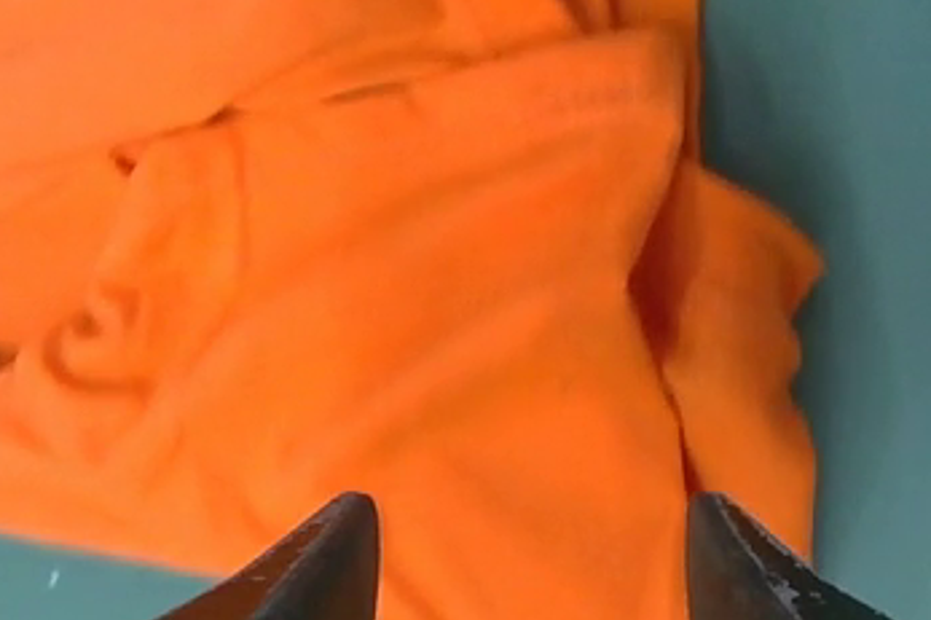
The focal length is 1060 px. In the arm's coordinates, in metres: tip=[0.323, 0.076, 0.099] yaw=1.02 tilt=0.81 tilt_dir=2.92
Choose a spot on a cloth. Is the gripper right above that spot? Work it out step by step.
Cloth: pixel (199, 154)
Going straight down, the gripper lands at: (643, 432)
Gap right in the image ≈ -0.112 m
Gap up in the image ≈ 0.059 m
Image right, in the arm's axes = (cos(yaw), sin(yaw)) = (cos(1.02), sin(1.02)) = (0.523, 0.852)
Image up, in the arm's axes = (-sin(yaw), cos(yaw)) = (-0.852, 0.523)
Move = gap right × image right + gap up × image up = -0.112 × (0.523, 0.852) + 0.059 × (-0.852, 0.523) = (-0.109, -0.065) m
Target = tip + move = (0.323, 0.076) + (-0.109, -0.065) = (0.214, 0.011) m
Distance to move = √((-0.109)² + (-0.065)²) = 0.127 m
Lined up (within 0.02 m)? 0.127 ≥ 0.02, so no
